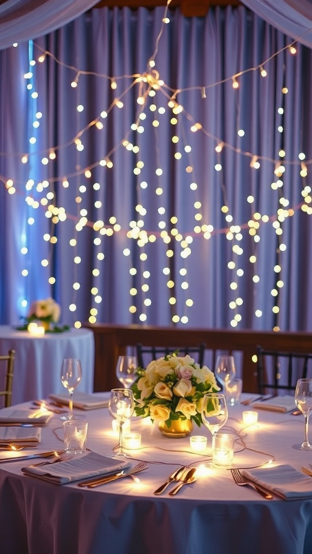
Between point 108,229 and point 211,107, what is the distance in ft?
4.20

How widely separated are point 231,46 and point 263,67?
1.00 feet

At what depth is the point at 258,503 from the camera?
150cm

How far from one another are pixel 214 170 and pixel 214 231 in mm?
504

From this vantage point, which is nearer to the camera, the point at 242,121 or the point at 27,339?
the point at 27,339

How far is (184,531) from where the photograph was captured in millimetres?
1484

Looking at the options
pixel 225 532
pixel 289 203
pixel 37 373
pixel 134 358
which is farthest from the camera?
pixel 289 203

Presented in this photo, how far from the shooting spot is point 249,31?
5.48 metres

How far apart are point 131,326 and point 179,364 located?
2.40 meters

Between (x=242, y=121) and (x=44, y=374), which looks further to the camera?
(x=242, y=121)

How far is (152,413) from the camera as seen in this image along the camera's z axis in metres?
1.99

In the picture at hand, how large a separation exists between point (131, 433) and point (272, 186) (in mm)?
3722

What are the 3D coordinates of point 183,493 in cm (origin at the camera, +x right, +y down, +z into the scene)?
(6, 49, 154)

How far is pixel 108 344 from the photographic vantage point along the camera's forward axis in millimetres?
4484

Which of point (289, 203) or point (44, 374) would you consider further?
point (289, 203)

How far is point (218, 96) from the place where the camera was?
547 centimetres

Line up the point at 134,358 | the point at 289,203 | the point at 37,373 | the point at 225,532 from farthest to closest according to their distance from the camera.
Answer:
the point at 289,203 > the point at 37,373 > the point at 134,358 > the point at 225,532

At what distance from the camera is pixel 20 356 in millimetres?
4035

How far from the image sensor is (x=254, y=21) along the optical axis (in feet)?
17.8

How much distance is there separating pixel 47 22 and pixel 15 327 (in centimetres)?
231

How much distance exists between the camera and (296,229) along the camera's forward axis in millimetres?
5422

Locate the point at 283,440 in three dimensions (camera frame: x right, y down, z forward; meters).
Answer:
(0.38, 0.49, 2.05)

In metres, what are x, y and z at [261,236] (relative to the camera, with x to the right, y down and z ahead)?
(0.85, -0.32, 5.45)
